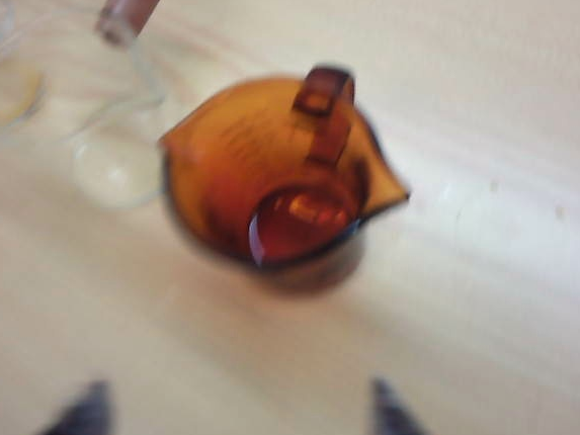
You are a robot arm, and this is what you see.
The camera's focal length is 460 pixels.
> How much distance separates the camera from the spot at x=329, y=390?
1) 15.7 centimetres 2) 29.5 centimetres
1)
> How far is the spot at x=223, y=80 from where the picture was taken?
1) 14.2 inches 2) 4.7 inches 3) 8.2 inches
3)
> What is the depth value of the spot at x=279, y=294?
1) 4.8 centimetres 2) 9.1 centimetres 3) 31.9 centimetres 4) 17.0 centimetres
4)
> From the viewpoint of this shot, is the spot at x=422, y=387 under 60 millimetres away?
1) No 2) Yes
1)
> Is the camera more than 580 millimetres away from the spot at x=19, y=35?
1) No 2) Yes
1)
